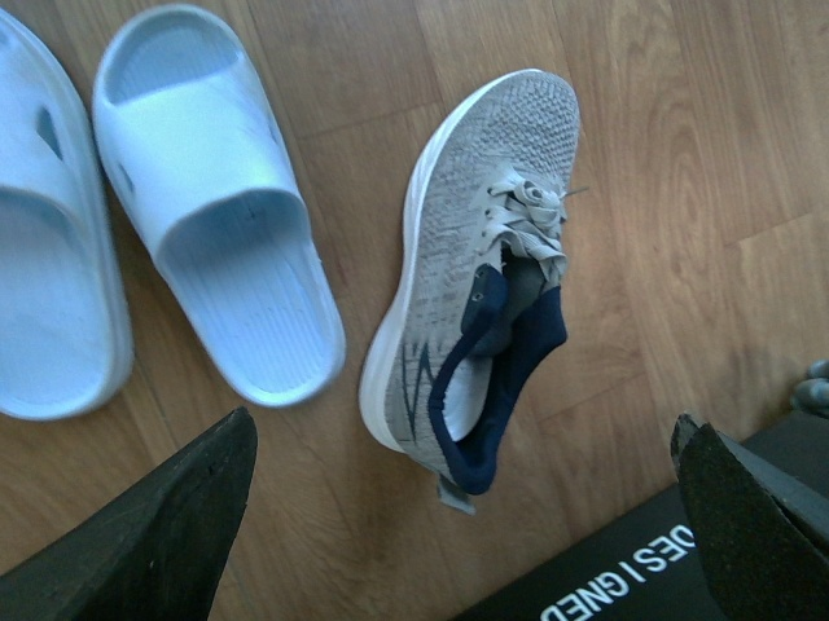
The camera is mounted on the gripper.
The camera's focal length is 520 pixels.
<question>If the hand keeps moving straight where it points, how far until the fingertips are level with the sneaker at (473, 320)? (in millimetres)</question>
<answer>148 millimetres</answer>
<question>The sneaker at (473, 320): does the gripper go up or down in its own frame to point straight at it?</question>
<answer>down</answer>
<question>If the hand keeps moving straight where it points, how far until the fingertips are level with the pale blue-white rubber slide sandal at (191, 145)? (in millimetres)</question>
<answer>194 millimetres</answer>
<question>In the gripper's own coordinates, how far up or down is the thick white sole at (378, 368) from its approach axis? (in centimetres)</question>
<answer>12.2 centimetres down</answer>
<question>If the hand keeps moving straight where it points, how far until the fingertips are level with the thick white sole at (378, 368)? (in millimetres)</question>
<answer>190 millimetres</answer>
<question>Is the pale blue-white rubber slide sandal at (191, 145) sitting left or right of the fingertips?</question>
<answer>left</answer>
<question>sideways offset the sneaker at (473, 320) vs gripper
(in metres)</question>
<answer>0.021 metres right</answer>
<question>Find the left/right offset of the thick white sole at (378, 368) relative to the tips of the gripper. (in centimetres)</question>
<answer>3.1 centimetres left</answer>
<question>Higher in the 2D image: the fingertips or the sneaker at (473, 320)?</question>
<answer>the sneaker at (473, 320)</answer>
